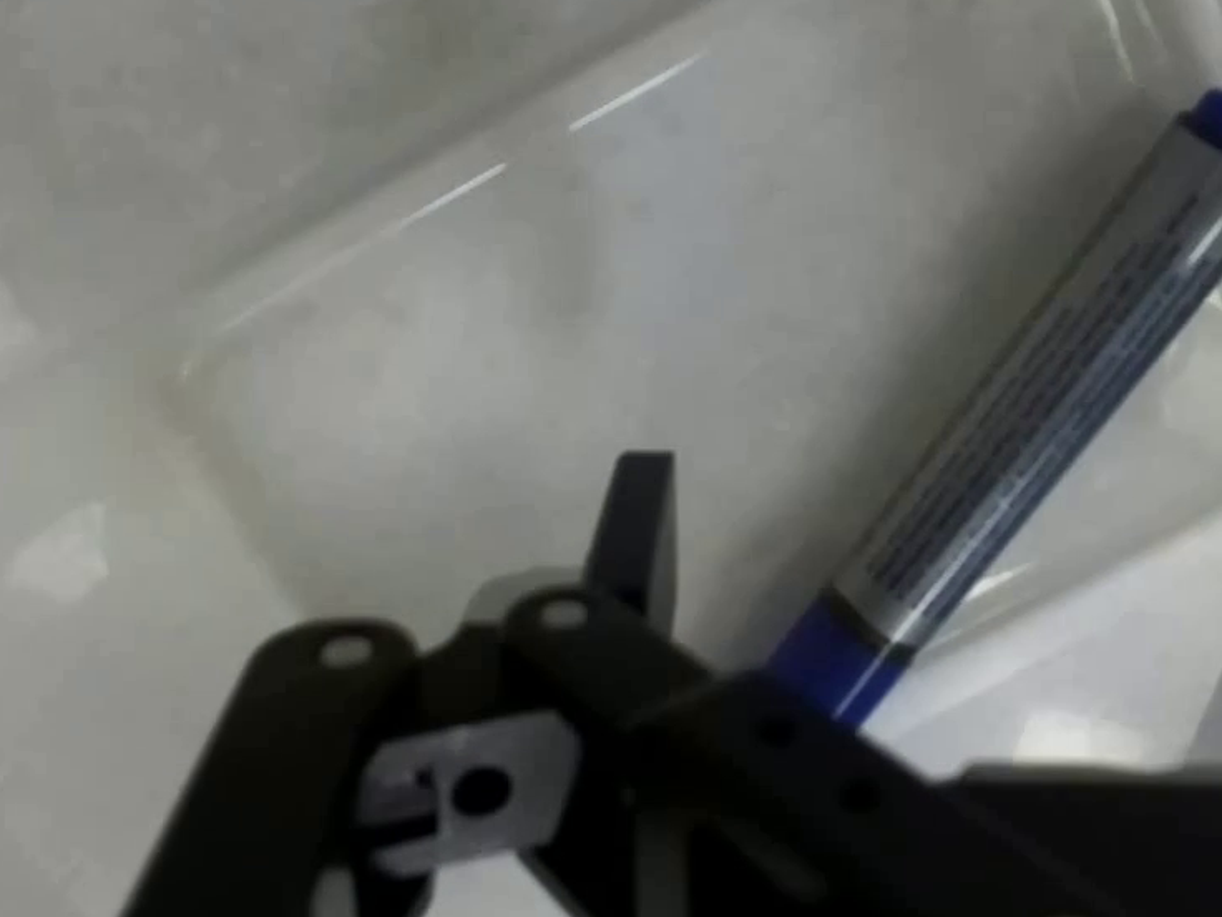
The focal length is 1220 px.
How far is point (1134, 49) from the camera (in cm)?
17.6
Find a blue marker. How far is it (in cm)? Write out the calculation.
Position in the image: (1182, 220)
Edge pixels: (992, 371), (1086, 445)
Span in pixels = √((1086 - 992)² + (445 - 371)²) = 120 px
Real span ≈ 1.7 cm
Distance from the camera = focal length · real span / span in pixels = 1220 · 1.7 / 120 = 17.3 cm
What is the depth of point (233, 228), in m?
0.175
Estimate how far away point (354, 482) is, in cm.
18.7
